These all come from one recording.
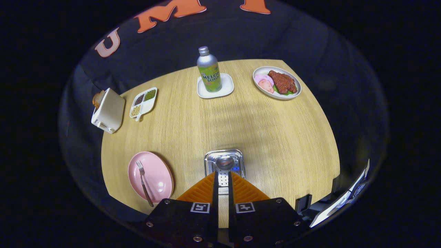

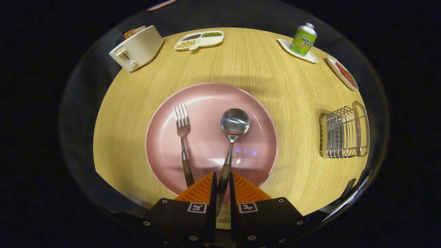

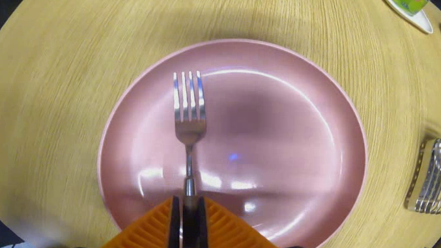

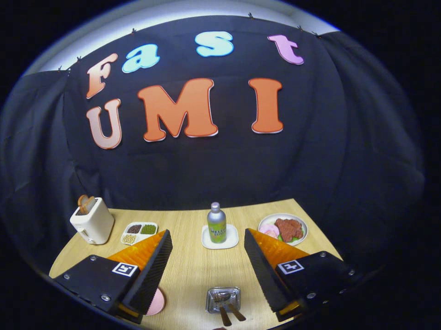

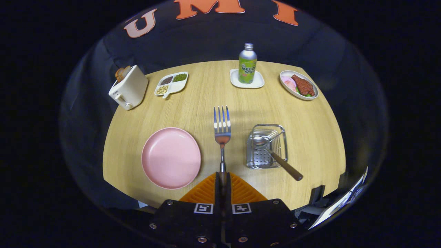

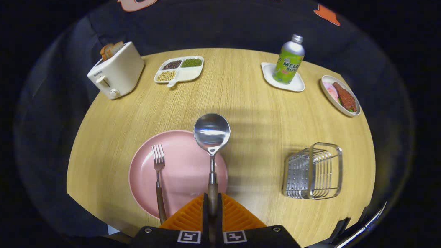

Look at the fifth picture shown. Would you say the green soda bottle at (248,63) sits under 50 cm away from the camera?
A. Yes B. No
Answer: A
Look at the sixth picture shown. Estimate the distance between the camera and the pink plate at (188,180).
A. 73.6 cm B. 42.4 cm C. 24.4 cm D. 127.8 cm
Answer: C
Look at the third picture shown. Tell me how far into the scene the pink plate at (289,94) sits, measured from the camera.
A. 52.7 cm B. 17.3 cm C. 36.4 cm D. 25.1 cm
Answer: B
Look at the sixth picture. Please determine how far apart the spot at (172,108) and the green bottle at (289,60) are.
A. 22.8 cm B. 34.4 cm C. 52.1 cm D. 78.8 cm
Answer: B
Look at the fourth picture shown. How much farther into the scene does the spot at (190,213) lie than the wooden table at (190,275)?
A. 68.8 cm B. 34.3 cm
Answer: B
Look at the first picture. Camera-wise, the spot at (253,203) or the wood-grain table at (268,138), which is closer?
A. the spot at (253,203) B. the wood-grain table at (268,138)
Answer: A
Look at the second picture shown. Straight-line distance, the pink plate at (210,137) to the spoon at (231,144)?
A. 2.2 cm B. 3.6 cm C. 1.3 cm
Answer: B
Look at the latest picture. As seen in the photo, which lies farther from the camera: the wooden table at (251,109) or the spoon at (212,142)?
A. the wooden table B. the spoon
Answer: A
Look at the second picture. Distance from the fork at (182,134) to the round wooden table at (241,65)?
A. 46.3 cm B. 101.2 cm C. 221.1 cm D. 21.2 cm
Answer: D
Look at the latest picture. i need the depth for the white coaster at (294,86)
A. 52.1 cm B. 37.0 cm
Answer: B
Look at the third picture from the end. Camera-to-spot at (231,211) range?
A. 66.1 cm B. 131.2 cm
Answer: A
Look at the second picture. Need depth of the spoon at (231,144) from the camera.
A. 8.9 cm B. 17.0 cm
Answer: B
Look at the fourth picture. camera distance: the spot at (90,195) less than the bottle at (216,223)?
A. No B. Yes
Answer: A
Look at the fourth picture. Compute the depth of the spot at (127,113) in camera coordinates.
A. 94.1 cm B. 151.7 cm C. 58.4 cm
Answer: C
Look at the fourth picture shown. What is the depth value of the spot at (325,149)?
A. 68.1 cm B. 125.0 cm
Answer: A
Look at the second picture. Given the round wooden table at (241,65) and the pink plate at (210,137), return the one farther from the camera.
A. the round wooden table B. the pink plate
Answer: A
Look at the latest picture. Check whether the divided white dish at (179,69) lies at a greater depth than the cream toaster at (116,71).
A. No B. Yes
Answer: B
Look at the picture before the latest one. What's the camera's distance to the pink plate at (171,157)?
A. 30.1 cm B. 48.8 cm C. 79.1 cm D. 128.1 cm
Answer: A
